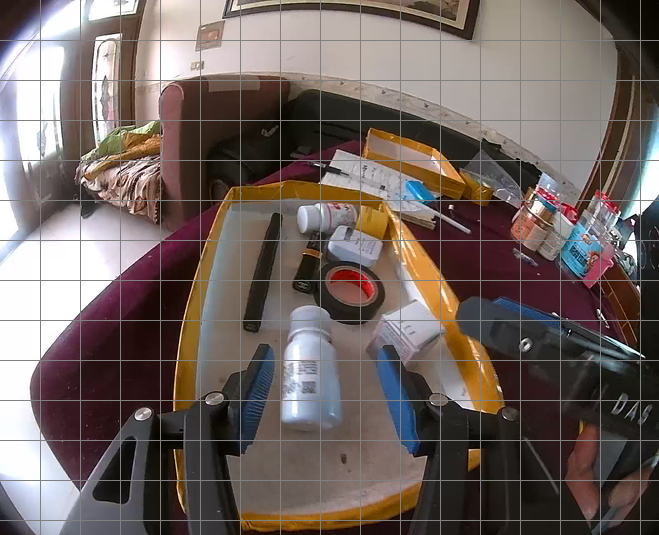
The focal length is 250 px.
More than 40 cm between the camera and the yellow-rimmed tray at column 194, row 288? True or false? False
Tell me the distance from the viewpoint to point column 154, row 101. 171 cm
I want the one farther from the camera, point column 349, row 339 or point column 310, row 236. Point column 310, row 236
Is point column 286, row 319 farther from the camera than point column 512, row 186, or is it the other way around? Point column 512, row 186
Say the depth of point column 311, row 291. 21 cm
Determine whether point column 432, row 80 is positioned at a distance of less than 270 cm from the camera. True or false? True
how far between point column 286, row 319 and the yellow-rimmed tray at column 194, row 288 8 cm
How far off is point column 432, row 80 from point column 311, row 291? 176 cm
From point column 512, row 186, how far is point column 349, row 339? 146 cm
